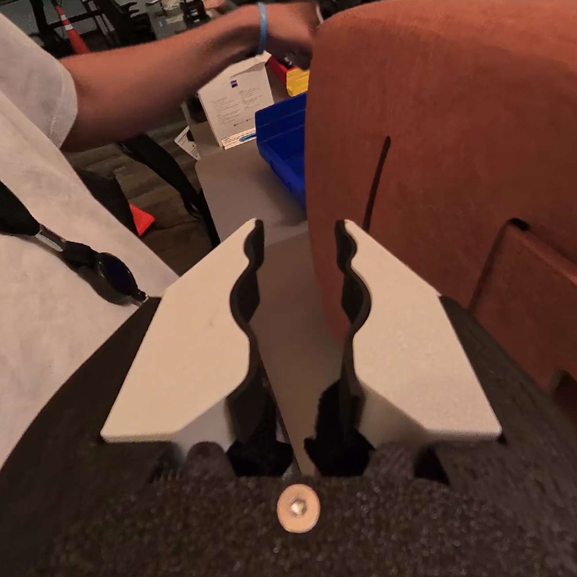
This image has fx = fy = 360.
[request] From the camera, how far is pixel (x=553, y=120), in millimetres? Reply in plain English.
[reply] Pixel (x=553, y=120) has a depth from the camera of 112mm.
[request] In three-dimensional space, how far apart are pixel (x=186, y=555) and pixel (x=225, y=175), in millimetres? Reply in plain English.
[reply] Pixel (x=186, y=555) and pixel (x=225, y=175) sit about 690mm from each other.
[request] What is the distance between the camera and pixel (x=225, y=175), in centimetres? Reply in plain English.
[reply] Along the camera's viewing axis, pixel (x=225, y=175) is 68.1cm out.
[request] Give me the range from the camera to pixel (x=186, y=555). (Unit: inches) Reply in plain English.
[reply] The distance between the lens and pixel (x=186, y=555) is 1.9in.
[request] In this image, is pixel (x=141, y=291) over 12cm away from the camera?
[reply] Yes.
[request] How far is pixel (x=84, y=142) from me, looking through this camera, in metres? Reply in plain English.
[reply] Pixel (x=84, y=142) is at a depth of 0.455m.
